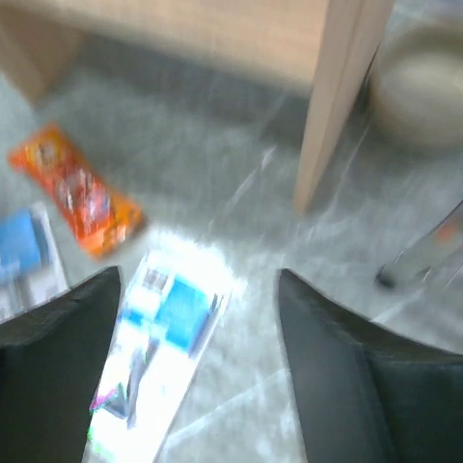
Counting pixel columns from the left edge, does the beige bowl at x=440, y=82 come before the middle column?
no

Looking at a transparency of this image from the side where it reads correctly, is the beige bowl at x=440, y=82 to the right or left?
right

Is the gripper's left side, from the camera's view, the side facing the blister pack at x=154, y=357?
yes

